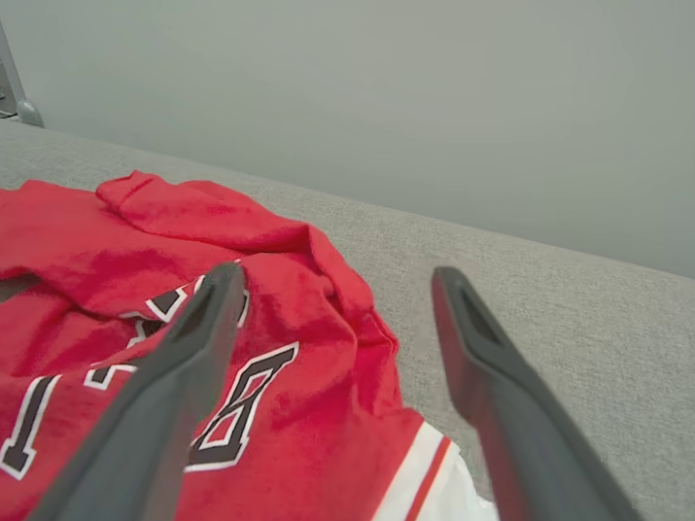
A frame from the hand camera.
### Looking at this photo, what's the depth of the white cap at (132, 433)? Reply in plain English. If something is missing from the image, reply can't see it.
can't see it

